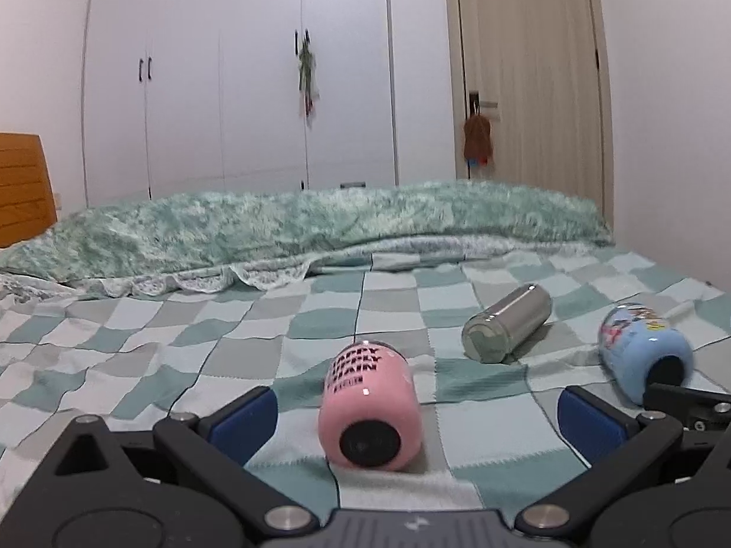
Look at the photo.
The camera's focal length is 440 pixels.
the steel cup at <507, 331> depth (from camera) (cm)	50.8
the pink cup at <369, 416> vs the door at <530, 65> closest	pink cup
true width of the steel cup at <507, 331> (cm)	6.0
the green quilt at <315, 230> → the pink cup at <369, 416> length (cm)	73.2
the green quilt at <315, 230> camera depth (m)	0.975
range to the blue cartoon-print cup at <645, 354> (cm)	36.8
